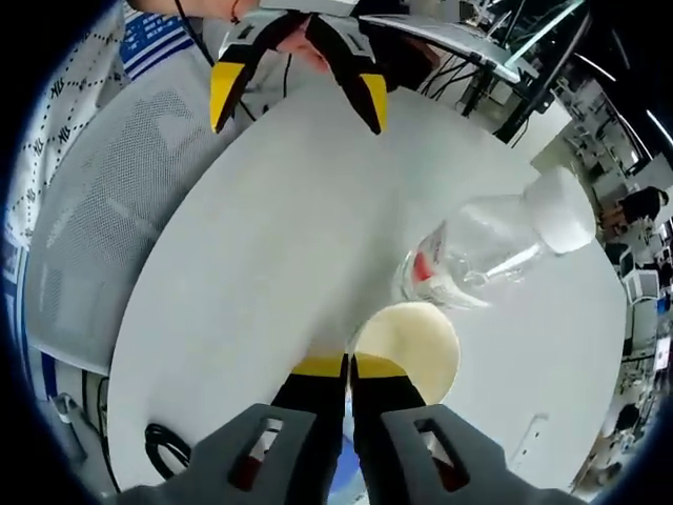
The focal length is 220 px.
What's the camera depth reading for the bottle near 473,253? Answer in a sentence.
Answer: The camera is separated from the bottle near 473,253 by 9.0 cm.
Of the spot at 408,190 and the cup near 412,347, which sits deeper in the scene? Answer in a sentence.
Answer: Looking at the spot at 408,190 and the cup near 412,347, the one further back is the spot at 408,190.
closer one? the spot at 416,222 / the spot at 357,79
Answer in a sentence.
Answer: Between the spot at 357,79 and the spot at 416,222, the nearer to the camera turns out to be the spot at 357,79.
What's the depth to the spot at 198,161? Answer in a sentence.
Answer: In this image, the depth of the spot at 198,161 is roughly 25.8 cm.
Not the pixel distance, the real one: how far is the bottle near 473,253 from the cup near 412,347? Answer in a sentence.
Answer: Between the bottle near 473,253 and the cup near 412,347, the distance is 6.0 cm.
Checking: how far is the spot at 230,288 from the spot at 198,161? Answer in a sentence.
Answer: Measured point to point, the spot at 230,288 and the spot at 198,161 are 21.8 cm apart.
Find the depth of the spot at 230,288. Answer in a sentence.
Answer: The spot at 230,288 is at a depth of 19.3 cm.
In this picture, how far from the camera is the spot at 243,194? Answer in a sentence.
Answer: The spot at 243,194 sits 22.5 cm from the camera.
